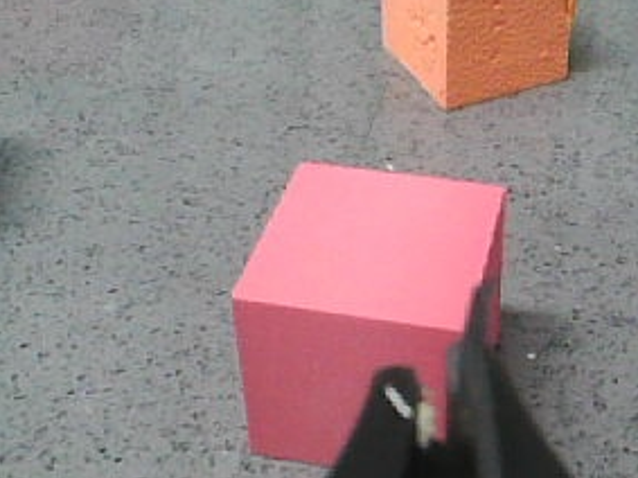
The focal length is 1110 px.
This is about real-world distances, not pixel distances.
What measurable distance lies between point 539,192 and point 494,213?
0.109 m

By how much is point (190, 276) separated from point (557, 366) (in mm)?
128

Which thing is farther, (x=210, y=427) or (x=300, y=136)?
(x=300, y=136)

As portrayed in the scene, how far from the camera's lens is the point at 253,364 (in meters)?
0.299

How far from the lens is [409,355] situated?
0.281m

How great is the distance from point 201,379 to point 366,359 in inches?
3.09

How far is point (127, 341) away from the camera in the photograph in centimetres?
36.3

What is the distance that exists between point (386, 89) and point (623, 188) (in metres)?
0.115

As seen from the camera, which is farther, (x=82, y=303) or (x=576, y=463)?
(x=82, y=303)

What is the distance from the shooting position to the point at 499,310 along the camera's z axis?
342 millimetres

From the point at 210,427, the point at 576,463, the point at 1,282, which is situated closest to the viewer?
the point at 576,463

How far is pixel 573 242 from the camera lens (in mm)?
386

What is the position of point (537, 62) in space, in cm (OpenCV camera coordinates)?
(9.2, -7.4, 45.7)

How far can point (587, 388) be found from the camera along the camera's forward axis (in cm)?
33.3

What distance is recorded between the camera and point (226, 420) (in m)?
0.334

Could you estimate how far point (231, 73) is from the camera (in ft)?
1.602

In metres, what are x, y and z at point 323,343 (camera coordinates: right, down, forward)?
(0.001, 0.027, 0.287)

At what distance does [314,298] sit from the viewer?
283mm

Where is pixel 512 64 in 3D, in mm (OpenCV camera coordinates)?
(80, -72, 453)

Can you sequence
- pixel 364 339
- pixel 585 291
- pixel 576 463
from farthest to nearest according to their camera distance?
pixel 585 291
pixel 576 463
pixel 364 339

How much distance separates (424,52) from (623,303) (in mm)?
150

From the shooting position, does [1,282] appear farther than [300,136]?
No

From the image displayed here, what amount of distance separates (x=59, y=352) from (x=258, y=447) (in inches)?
3.09
